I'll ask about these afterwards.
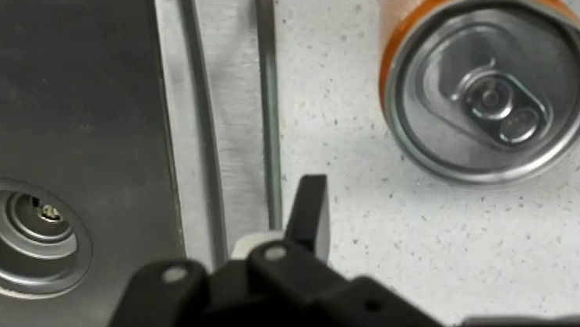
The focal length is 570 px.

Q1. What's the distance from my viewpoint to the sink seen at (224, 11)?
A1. ~9.3 inches

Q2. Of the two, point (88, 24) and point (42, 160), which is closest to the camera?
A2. point (88, 24)

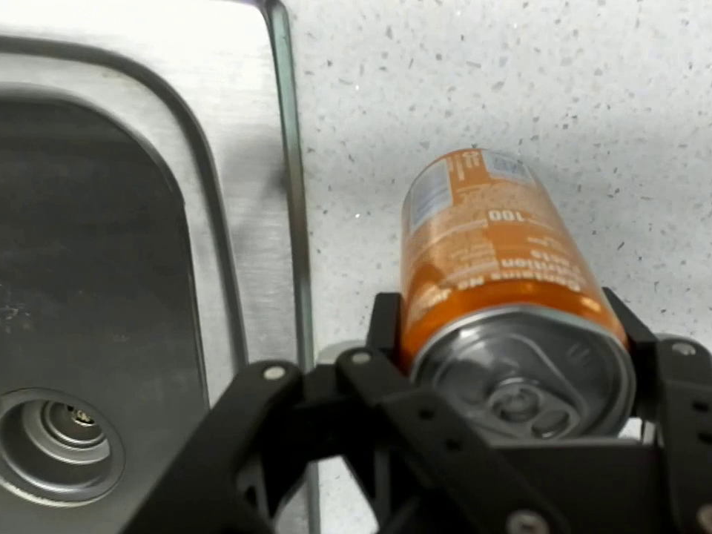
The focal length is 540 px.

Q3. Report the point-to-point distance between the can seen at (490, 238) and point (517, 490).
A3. ~3.2 inches

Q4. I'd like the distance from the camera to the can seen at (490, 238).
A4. ~5.6 inches

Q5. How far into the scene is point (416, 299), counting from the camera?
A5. ~5.6 inches

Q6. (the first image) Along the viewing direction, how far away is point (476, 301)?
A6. ~12.1 inches

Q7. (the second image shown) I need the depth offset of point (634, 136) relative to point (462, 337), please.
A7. ~3.0 inches

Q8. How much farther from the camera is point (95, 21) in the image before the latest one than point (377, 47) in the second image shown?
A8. 7.5 inches

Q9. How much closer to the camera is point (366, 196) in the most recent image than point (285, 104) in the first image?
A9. 1.7 inches

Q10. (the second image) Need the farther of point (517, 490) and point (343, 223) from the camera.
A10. point (343, 223)

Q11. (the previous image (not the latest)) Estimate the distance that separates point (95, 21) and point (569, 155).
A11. ~11.8 inches

